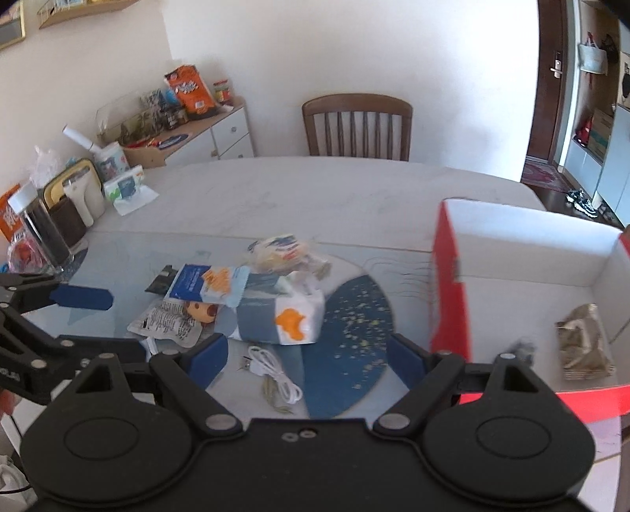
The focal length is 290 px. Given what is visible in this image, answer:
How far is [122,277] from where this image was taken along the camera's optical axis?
423 millimetres

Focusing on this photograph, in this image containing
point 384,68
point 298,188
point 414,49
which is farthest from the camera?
point 384,68

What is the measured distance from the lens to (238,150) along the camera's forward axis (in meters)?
1.193

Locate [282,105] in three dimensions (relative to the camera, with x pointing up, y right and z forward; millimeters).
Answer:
(720, -118, 1142)

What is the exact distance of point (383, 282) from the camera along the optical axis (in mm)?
354

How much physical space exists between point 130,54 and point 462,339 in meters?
1.403

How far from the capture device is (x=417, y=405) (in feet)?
0.206

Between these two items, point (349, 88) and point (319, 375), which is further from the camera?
point (349, 88)

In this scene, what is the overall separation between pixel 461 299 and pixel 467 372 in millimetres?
126

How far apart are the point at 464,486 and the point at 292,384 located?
0.239 metres

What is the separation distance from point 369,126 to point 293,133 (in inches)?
13.60

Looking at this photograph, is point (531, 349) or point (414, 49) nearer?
point (531, 349)

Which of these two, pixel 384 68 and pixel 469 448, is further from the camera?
pixel 384 68

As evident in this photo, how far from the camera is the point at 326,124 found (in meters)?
1.134

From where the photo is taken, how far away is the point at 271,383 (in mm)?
277

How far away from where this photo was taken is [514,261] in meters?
0.300

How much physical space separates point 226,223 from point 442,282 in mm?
367

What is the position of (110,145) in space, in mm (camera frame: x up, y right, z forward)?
(383, -613, 694)

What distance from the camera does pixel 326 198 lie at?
1.664 feet

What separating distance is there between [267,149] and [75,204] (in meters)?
0.973

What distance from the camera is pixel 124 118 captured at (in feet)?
2.708

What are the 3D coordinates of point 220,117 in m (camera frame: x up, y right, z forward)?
(0.614, -0.359, 1.032)

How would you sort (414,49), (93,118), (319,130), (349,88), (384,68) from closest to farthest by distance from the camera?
(93,118)
(414,49)
(384,68)
(349,88)
(319,130)
